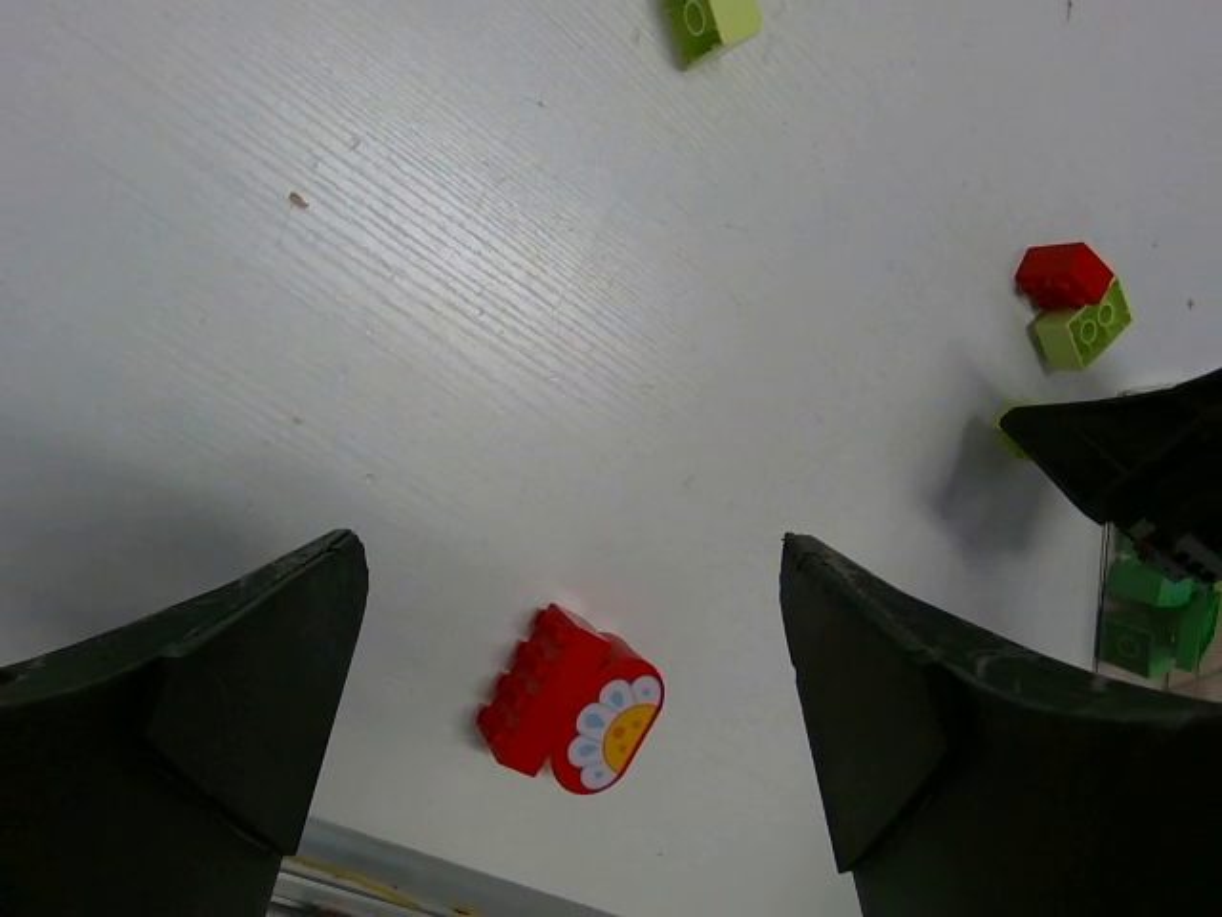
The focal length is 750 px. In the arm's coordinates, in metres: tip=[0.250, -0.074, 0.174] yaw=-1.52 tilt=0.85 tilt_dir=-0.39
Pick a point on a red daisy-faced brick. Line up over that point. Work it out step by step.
Red daisy-faced brick: at (569, 717)
Where the gripper would land: (406, 457)
Error right in the picture ≈ 0.057 m
Error up in the picture ≈ -0.108 m
Picture right, in the arm's axes = (cos(yaw), sin(yaw)) = (cos(-1.52), sin(-1.52)) = (0.051, -0.999)
Picture up, in the arm's axes = (-sin(yaw), cos(yaw)) = (0.999, 0.051)
Move = error right × picture right + error up × picture up = 0.057 × (0.051, -0.999) + (-0.108) × (0.999, 0.051) = (-0.105, -0.062) m
Target = tip + move = (0.250, -0.074) + (-0.105, -0.062) = (0.145, -0.136) m
Length of the move = √((-0.105)² + (-0.062)²) = 0.122 m
Lined up before moving (within 0.02 m)? 0.122 ≥ 0.02, so no
